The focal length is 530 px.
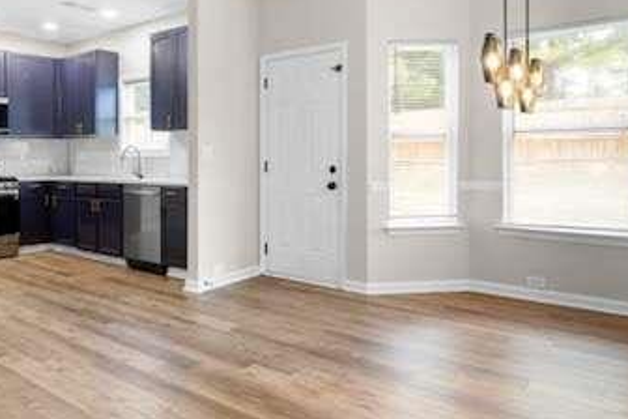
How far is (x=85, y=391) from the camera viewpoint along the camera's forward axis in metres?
2.78

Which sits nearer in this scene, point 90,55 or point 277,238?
point 277,238

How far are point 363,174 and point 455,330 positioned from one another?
1.46m

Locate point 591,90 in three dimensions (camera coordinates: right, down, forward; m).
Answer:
(2.14, -0.95, 4.27)

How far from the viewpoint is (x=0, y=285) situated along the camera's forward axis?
4.77 metres

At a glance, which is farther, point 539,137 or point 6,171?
point 6,171

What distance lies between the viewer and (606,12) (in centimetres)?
408

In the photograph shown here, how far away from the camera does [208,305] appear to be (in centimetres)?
431

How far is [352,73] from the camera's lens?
4.63 metres

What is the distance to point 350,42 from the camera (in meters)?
4.60

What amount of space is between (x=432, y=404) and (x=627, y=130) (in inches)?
107

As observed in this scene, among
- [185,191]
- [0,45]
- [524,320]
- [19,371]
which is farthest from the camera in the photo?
[0,45]

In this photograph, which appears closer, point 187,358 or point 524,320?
point 187,358

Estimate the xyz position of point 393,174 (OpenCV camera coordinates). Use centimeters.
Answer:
(68, -33, 479)

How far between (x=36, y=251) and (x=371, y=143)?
4.40 meters

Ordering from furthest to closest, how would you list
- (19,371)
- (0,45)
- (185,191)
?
(0,45) > (185,191) > (19,371)

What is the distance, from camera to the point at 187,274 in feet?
15.8

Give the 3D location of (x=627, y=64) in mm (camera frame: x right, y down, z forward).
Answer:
(2340, -1120, 4131)

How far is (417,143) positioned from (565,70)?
1.29 m

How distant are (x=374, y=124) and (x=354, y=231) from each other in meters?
0.96

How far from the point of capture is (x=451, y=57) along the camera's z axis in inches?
186

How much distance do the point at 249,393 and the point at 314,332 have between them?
39.7 inches

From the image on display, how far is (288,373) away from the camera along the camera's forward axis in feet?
10.2
